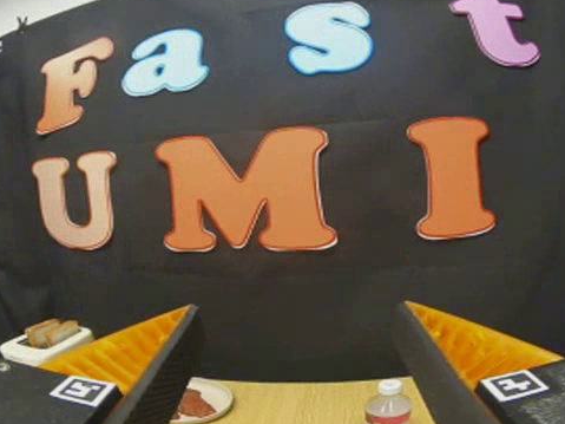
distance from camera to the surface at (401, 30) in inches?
The camera is 27.2 in from the surface at (401, 30).
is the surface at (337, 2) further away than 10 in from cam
yes
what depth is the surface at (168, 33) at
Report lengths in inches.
It's roughly 30.2 in from the lens.
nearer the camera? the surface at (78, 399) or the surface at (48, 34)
That would be the surface at (78, 399).
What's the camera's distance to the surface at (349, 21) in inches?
27.9 in or so.
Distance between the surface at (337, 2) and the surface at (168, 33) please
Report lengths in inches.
16.4 in or so.
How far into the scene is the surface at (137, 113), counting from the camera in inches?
About 30.8 in.
